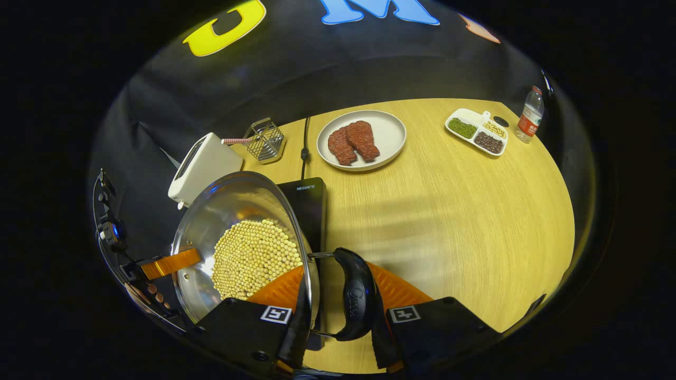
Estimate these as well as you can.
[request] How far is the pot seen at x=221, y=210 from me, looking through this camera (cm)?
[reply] 21.8 cm
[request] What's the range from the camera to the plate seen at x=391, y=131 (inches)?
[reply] 14.4 in
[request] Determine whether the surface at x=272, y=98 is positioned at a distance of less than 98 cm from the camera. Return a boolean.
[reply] True
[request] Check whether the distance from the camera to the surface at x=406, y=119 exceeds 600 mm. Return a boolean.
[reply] False
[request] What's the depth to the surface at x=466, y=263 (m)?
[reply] 0.187 m
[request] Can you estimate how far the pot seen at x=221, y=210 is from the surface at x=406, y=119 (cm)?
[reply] 47.4 cm
